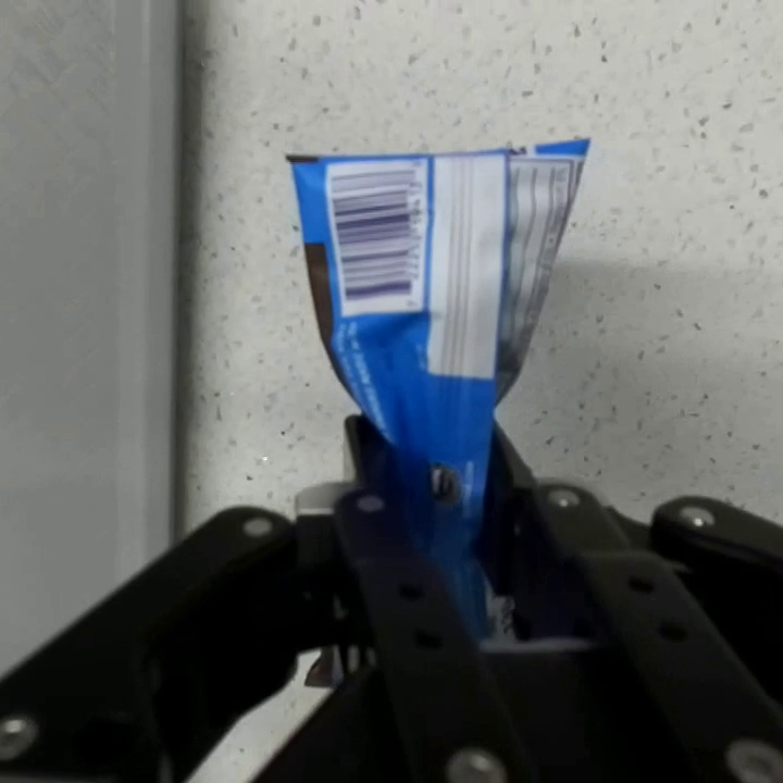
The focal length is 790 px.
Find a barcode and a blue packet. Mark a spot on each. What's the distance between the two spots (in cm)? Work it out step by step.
Barcode: pixel (374, 186), depth ≈ 13.9 cm
Blue packet: pixel (432, 230), depth ≈ 13.7 cm
Difference across the image ≈ 1.3 cm
Depth difference = 13.9 − 13.7 = 0.2 cm
Straight-line distance = √(difference across the image² + depth difference²) = √(1.3² + 0.2²) = 1.3 cm
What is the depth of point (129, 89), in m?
0.237
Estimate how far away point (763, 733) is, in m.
0.072
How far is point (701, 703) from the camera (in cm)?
7.7
